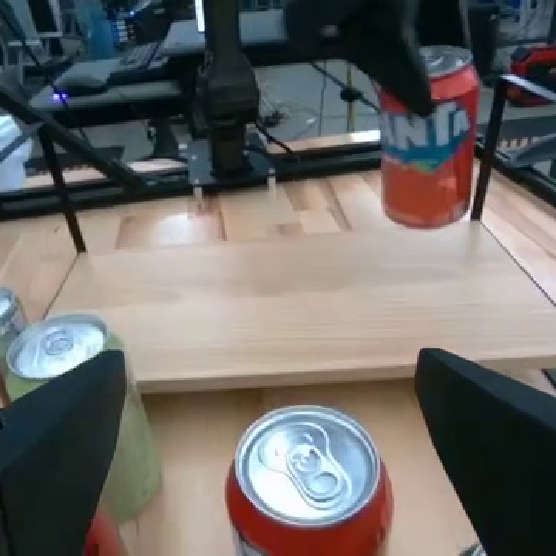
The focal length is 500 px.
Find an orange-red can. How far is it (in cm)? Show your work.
Pixel: (427, 144)
Edge pixels: (382, 136), (474, 136)
Size in the image = 474 - 382 = 92 px
Physical size: about 6.2 cm
Distance = focal length * physical size / size in the image = 500 * 6.2 / 92 = 33.7 cm
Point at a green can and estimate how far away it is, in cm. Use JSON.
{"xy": [59, 342], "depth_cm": 27.1}
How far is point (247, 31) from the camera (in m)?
1.12
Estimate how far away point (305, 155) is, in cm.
76.7
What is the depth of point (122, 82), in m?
1.11
